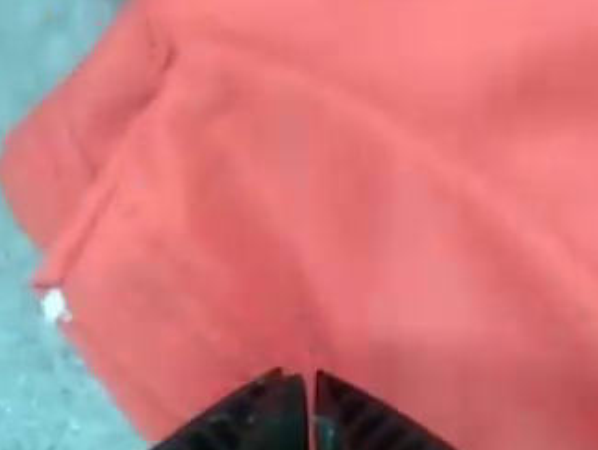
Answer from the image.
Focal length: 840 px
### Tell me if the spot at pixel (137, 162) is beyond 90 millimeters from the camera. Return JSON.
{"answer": true}

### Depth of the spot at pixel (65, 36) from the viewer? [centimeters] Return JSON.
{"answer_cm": 13.1}

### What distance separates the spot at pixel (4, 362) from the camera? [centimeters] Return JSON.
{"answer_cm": 15.4}

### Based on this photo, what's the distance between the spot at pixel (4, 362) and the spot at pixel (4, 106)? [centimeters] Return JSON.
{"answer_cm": 4.7}

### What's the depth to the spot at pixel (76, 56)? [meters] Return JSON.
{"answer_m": 0.132}

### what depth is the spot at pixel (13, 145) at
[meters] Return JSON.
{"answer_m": 0.139}

